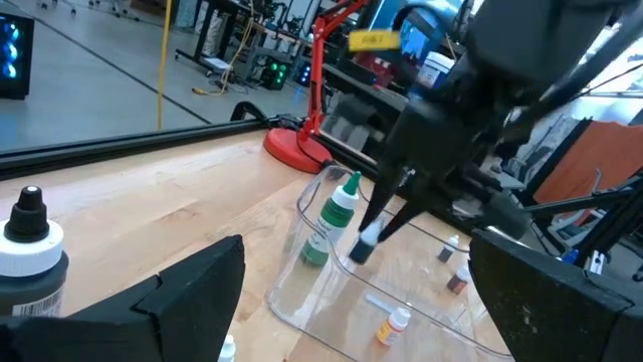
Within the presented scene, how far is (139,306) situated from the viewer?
61mm

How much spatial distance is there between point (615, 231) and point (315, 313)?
64.3 cm

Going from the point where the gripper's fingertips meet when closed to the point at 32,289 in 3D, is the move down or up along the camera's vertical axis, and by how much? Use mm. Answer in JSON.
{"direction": "down", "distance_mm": 30}

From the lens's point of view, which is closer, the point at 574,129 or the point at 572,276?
the point at 572,276

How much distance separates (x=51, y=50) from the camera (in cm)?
269.0

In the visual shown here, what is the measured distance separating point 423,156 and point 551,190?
10.648 feet

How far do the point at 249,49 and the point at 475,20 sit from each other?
4.387m

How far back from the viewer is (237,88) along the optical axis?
4097 millimetres

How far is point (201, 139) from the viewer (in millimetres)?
533

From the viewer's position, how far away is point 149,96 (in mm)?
2753

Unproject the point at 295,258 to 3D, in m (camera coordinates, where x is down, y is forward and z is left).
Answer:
(0.085, 0.371, 0.032)

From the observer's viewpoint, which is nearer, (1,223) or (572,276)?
(572,276)

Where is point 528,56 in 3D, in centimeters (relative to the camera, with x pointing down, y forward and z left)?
(-7.1, 17.9, -11.4)

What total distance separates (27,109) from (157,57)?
2.244m

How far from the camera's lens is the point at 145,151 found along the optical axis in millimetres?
430

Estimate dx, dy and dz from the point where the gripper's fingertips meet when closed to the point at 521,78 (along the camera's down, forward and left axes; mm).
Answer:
(-81, 80, -106)

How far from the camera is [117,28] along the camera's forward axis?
415.2 cm

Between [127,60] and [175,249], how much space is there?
3709 millimetres

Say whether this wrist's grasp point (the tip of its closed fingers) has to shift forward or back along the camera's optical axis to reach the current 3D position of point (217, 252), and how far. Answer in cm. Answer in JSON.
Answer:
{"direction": "back", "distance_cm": 2.1}

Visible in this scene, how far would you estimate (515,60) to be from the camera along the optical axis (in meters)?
0.183

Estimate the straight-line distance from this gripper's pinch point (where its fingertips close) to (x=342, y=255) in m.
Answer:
0.321

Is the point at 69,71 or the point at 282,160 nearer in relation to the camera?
the point at 282,160

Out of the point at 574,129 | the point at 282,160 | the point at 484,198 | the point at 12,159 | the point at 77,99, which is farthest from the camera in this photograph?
the point at 574,129

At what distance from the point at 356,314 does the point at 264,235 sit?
0.138m

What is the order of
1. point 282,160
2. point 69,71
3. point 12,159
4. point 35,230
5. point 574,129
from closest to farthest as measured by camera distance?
point 35,230
point 12,159
point 282,160
point 69,71
point 574,129

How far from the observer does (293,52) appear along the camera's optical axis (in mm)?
4533

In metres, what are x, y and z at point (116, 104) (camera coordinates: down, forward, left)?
(-0.586, 2.355, 1.521)
